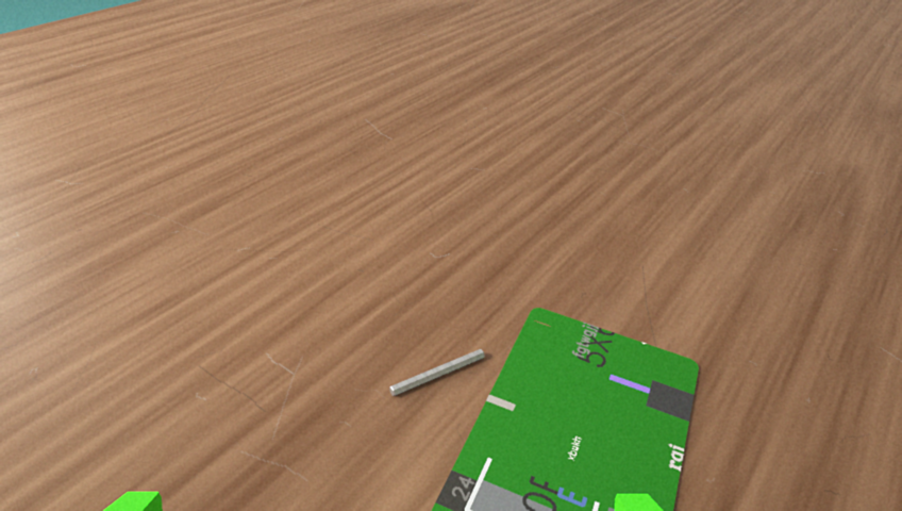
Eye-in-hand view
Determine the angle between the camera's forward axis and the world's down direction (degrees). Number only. 52
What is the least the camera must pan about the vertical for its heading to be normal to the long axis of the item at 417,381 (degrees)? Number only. 32
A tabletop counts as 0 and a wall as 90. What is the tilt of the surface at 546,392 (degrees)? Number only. 0
